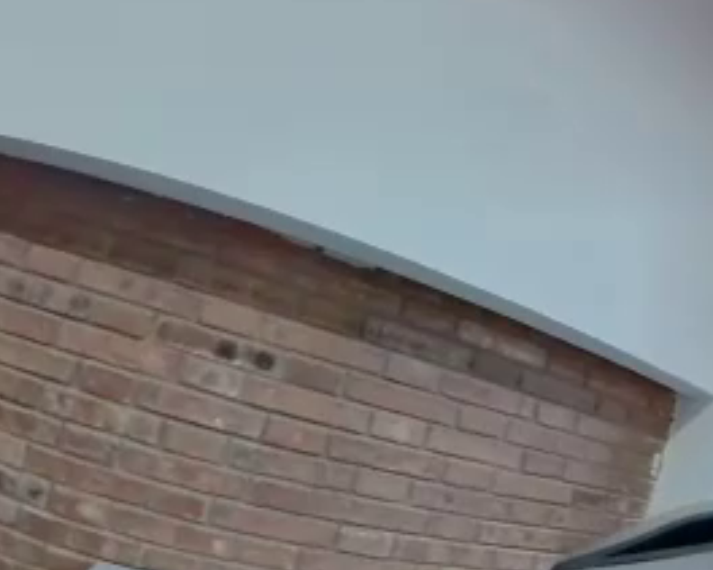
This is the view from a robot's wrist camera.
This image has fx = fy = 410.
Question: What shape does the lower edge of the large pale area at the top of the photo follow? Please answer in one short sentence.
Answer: The lower edge follows a gentle curve that slopes down towards the right.

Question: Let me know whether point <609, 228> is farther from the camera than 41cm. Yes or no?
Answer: yes

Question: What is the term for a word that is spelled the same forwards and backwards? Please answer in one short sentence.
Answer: Such a word is called a palindrome.

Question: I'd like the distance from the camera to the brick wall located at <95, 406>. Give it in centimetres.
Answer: around 66.0cm

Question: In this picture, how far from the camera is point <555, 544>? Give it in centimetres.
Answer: around 75.2cm

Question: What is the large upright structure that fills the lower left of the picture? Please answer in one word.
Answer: Wall

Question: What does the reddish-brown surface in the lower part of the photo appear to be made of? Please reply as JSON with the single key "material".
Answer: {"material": "brick"}

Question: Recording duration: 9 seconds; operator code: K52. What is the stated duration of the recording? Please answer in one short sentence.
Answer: The stated duration of the recording is 9 seconds.

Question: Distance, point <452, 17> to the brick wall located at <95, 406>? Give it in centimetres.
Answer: around 102.2cm

